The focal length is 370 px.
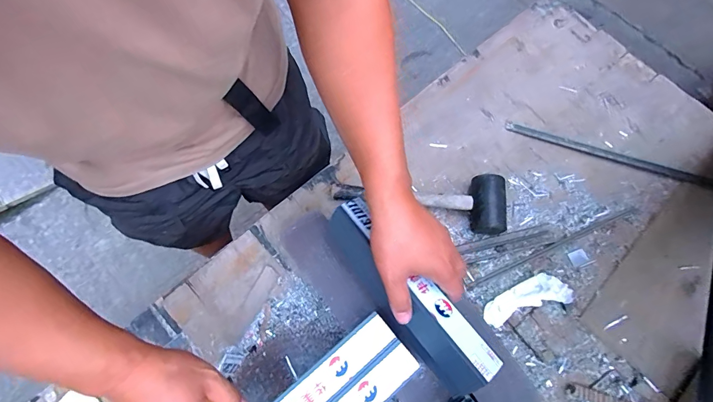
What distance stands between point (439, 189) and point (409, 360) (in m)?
0.33

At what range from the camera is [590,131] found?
0.72 m

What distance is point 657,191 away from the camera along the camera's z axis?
0.68 m

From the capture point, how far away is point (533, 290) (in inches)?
25.04

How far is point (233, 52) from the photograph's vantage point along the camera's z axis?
340mm

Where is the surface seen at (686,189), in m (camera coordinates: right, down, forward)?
(0.593, -0.020, 0.669)

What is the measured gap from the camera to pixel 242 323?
2.032ft

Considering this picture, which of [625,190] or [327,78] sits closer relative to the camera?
[327,78]

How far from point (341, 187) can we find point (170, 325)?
361 mm

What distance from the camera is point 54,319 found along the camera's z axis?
33.2 cm

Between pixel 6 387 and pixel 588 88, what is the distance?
185.1 cm

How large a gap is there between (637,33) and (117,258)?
2200 millimetres

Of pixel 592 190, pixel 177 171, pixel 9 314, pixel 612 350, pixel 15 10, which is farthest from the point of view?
pixel 592 190

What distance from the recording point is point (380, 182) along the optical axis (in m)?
0.40

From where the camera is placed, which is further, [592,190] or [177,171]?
[592,190]

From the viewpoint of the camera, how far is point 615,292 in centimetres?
63.2

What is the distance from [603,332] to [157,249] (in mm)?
1347

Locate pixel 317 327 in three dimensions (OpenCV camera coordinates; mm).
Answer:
(-65, 213, 626)

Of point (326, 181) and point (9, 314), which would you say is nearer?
point (9, 314)

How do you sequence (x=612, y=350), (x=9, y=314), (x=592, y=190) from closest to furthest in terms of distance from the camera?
1. (x=9, y=314)
2. (x=612, y=350)
3. (x=592, y=190)

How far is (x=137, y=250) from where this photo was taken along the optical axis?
1342 millimetres

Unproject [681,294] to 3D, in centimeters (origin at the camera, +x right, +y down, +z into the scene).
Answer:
(54.5, 15.6, 62.5)

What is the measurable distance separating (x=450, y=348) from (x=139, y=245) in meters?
1.29
